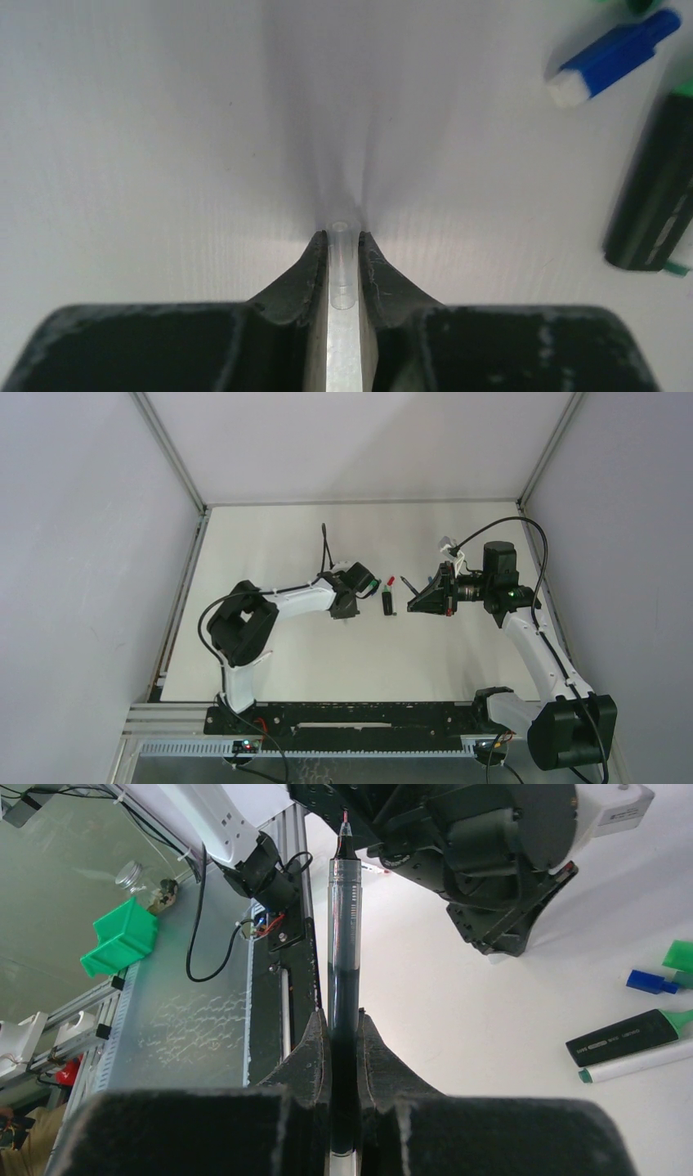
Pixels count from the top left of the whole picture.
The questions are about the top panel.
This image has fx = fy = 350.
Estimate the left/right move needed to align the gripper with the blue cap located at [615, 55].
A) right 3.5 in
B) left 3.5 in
A

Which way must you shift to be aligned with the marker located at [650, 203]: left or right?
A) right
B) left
A

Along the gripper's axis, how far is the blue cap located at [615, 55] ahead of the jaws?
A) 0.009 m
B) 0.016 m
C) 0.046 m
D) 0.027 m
D

